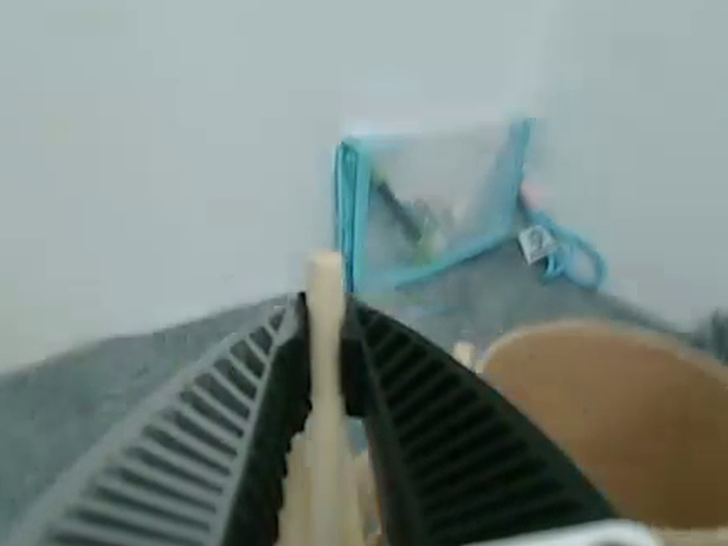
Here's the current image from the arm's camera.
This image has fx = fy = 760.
Seen from the camera, the surface at (693, 140) lies at a depth of 53.9 centimeters.
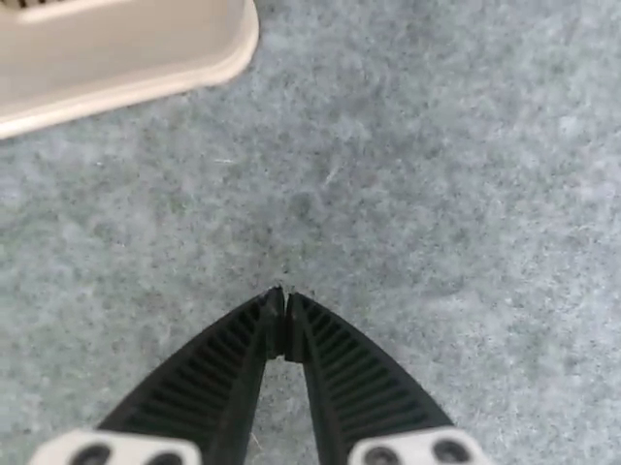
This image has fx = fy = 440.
Seen from the camera, the surface at (588, 48) lies at a depth of 15.0 centimeters.
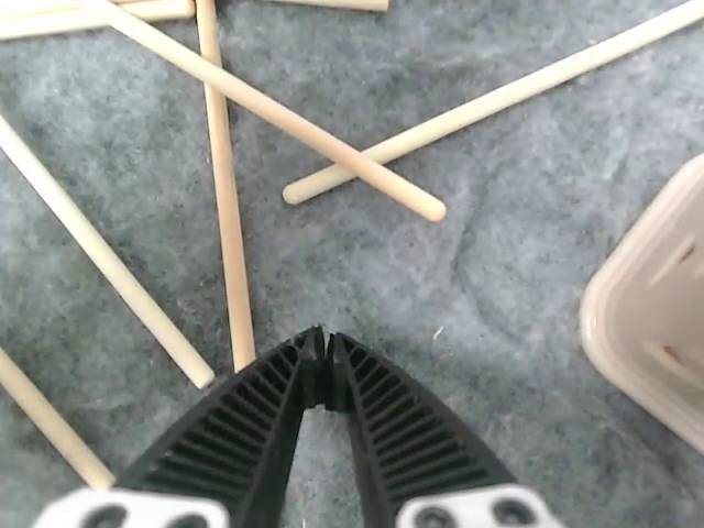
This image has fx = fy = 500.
Seen from the camera, the basket at (660, 320) lies at a depth of 13.0 centimeters.
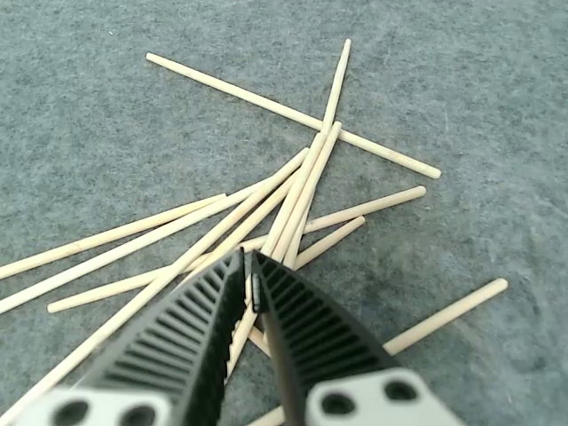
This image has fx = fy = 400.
Seen from the camera, the chopsticks at (297, 190) lies at a depth of 17.8 centimeters.
